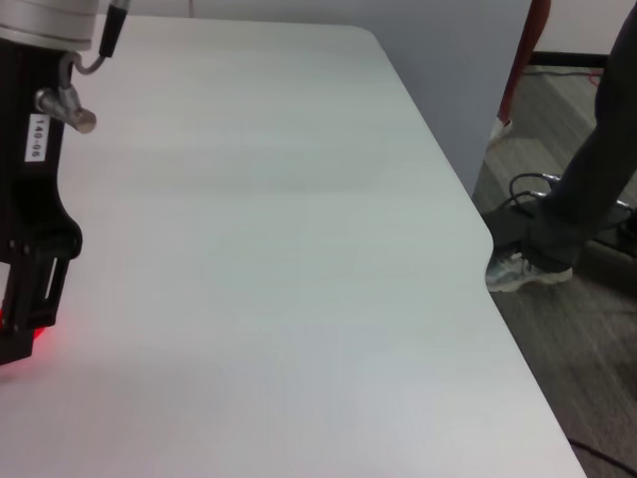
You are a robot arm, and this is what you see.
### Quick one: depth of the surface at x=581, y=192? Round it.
It's roughly 56 inches from the lens.

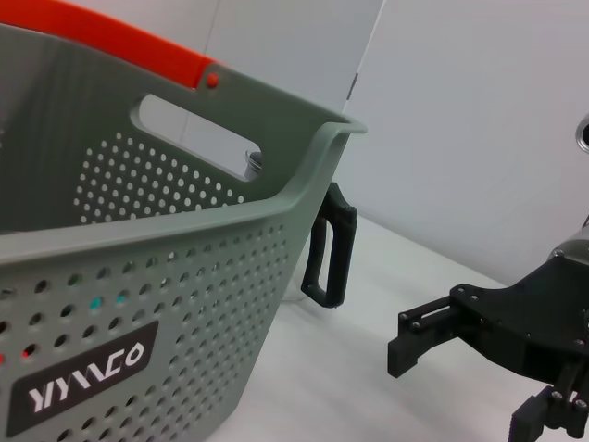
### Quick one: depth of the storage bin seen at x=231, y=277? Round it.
It's roughly 10 inches from the lens.

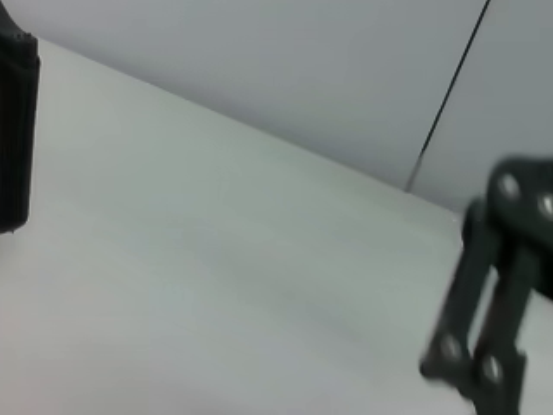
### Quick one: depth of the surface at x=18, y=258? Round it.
It's roughly 20 inches from the lens.

